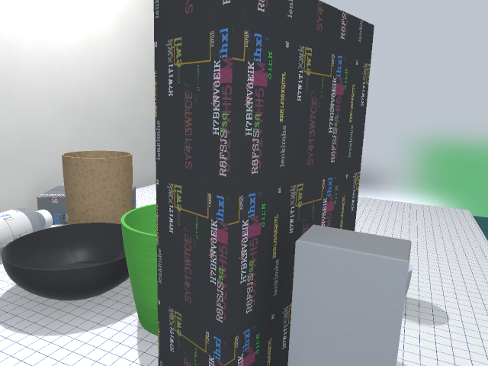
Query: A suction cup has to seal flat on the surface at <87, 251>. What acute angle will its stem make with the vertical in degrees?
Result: approx. 46 degrees
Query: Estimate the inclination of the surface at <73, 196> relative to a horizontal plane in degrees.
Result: approx. 87 degrees
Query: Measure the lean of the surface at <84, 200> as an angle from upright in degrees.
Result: approx. 3 degrees
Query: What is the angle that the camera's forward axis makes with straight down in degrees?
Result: approx. 79 degrees
